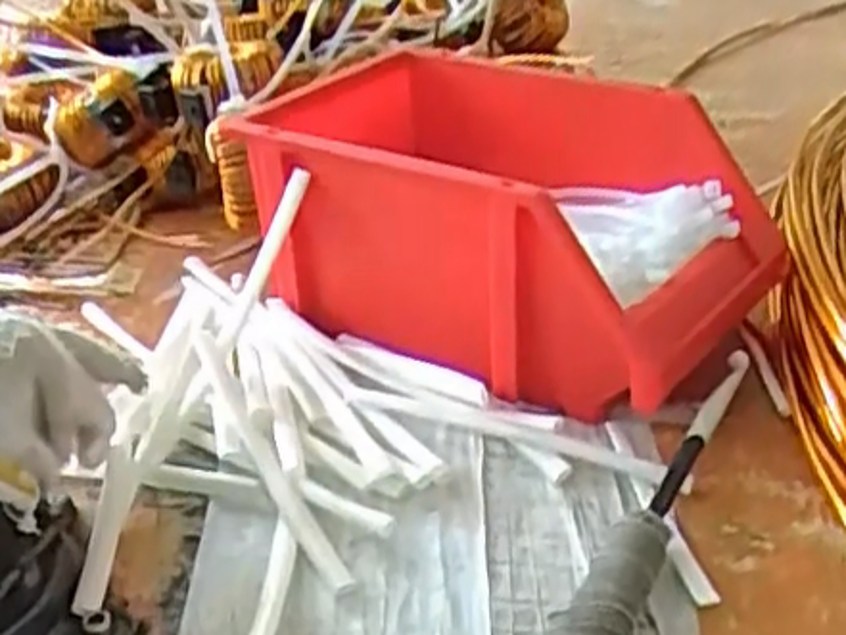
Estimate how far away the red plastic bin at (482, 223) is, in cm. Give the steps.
Edge pixels: (251, 182), (785, 269)
Physical span ≈ 28.7 cm
Apparent span = sqrt((785 - 251)^2 + (269 - 182)^2) = 541 px
Focal length ≈ 1140 px
Distance = focal length * physical span / apparent span = 1140 * 28.7 / 541 = 60.5 cm
